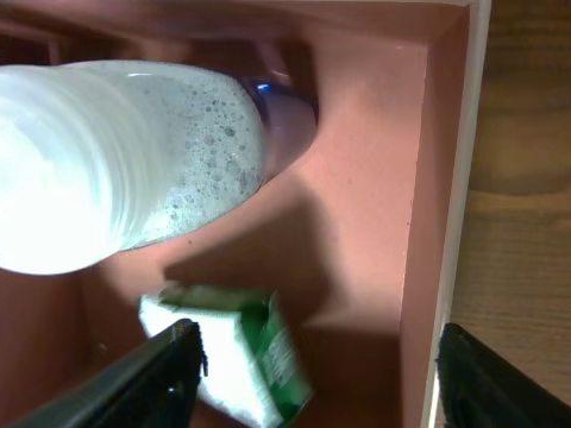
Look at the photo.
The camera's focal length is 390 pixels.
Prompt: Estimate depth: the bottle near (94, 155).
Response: 74 mm

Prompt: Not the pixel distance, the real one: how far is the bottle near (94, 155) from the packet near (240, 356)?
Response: 134 mm

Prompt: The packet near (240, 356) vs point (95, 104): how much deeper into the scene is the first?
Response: 106 mm

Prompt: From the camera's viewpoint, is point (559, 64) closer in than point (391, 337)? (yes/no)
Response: yes

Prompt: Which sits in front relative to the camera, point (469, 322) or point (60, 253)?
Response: point (60, 253)

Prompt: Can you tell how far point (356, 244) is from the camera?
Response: 196 mm

